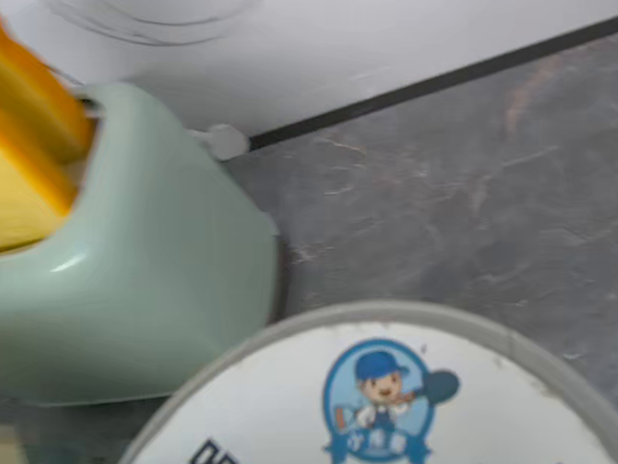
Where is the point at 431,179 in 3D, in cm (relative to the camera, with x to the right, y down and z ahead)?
(9.6, -3.7, 37.6)

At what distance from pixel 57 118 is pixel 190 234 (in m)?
0.081

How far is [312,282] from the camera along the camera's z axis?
379 mm

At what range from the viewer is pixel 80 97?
29.5 centimetres

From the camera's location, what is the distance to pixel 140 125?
278 millimetres

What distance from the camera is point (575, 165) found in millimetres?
330

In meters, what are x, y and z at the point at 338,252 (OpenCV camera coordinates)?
(0.025, 0.015, 0.381)

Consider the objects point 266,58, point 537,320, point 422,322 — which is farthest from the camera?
point 266,58

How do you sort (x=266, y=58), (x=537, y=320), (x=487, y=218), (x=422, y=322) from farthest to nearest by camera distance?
(x=266, y=58), (x=487, y=218), (x=537, y=320), (x=422, y=322)

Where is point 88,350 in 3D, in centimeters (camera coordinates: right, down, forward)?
(-12.0, 6.2, 29.9)

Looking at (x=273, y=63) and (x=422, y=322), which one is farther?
(x=273, y=63)

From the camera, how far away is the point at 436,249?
0.346 m

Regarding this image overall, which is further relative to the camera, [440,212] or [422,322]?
[440,212]

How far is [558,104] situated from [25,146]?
337 mm

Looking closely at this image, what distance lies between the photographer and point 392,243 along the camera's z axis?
36.4 cm

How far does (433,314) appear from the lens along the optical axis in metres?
0.071

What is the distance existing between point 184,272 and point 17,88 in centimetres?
11.0

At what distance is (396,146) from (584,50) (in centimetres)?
16.2

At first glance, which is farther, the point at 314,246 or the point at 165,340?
the point at 314,246

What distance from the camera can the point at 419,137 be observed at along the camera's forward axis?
40.0 cm

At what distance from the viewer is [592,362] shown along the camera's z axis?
26.8 centimetres

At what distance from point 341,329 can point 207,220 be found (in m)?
0.241

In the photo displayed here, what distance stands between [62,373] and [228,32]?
0.876 ft
